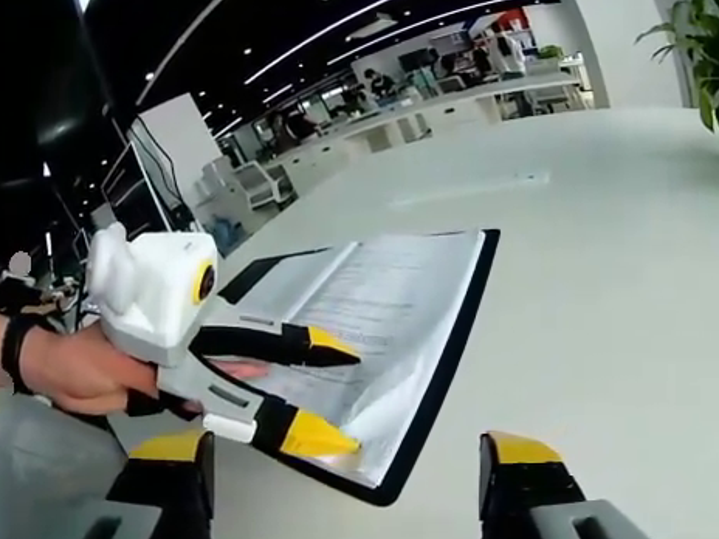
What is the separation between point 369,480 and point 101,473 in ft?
1.153

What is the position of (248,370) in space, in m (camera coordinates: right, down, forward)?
(-0.090, 0.082, 0.246)

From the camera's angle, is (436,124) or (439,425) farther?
(436,124)

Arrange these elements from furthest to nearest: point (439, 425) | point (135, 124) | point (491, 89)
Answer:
point (135, 124)
point (491, 89)
point (439, 425)

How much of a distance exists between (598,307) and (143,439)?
1.571 feet

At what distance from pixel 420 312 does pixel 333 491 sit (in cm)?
16.9

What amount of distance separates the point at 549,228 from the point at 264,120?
18.358 ft

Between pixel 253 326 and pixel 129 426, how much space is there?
0.288m

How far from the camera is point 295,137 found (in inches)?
192.04

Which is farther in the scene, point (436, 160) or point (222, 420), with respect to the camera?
point (436, 160)

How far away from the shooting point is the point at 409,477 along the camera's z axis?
0.539 feet

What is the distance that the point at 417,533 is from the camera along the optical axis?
5.17 inches

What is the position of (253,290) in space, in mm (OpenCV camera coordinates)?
(-174, 33, 517)

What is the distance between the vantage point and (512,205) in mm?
405

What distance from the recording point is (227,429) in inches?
6.34

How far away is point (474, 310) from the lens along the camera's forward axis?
0.268 m

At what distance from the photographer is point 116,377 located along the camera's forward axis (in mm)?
159

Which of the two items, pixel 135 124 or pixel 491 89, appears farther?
pixel 135 124

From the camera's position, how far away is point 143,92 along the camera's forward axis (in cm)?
328.1

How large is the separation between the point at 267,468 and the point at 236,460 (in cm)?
3.6

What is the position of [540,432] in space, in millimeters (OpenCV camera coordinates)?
(108, 92, 153)

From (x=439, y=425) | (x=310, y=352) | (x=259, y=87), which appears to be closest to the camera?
(x=439, y=425)

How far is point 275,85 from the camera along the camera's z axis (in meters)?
4.916
